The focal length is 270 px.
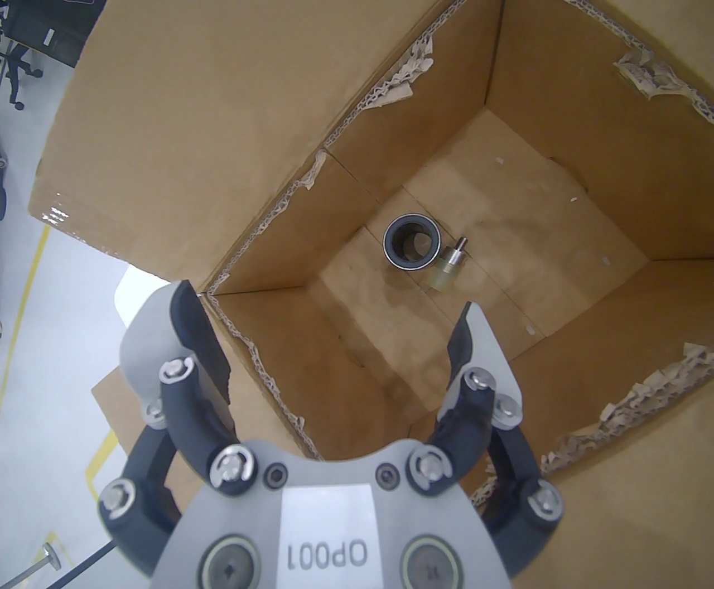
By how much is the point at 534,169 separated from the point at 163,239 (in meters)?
0.33

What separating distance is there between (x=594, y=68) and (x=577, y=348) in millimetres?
193

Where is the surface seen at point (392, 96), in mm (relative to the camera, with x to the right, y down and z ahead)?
(34, -124, 167)

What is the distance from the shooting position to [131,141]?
142 mm

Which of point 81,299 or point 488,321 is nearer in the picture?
point 488,321

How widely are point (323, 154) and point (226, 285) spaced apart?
128mm

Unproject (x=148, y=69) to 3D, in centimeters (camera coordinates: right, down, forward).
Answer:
(-9.6, -11.1, 12.4)

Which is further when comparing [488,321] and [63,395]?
[63,395]

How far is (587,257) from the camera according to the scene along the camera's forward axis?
240 millimetres

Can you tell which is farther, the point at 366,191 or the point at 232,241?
the point at 366,191

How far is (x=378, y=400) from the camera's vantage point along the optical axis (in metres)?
0.29

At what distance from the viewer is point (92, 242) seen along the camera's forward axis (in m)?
0.17

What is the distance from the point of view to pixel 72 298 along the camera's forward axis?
5.481ft

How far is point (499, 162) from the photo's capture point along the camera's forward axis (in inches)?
10.42

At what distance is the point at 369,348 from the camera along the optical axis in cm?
32.8

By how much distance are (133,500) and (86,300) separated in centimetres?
220.0

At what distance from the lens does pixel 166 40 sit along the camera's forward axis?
0.12m

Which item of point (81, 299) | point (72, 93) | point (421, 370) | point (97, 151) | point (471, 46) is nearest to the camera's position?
point (72, 93)

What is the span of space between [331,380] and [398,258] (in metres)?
0.13

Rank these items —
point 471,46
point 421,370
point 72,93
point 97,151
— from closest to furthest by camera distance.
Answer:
point 72,93, point 97,151, point 471,46, point 421,370

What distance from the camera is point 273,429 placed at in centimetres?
19.1

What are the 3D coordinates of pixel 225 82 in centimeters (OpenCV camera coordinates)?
(-6.1, -11.1, 13.7)

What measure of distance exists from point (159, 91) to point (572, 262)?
0.35 m
